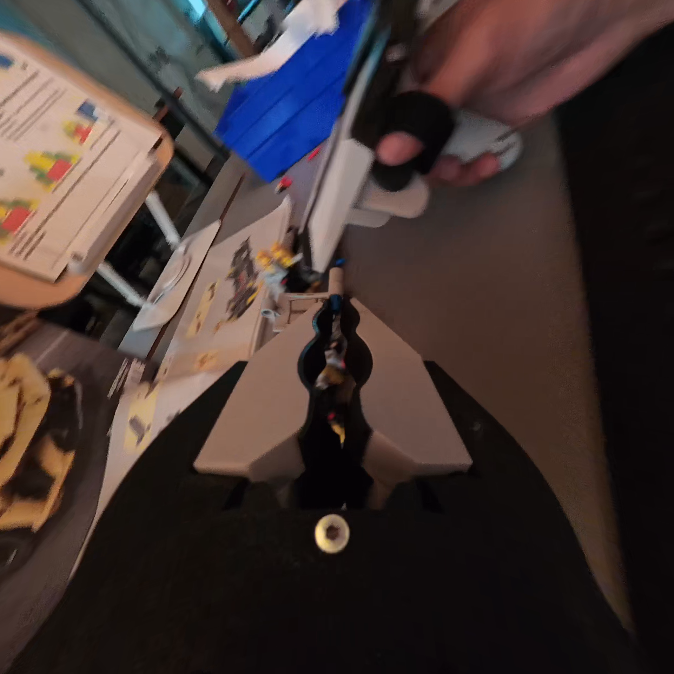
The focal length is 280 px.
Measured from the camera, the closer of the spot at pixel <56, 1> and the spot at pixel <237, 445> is the spot at pixel <237, 445>.
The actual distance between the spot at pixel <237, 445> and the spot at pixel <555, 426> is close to 139 mm.
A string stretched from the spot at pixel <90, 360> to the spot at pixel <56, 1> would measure 5353 mm.
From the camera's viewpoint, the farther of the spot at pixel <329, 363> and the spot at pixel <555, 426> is the spot at pixel <329, 363>.
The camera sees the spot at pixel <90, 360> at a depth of 332 mm.
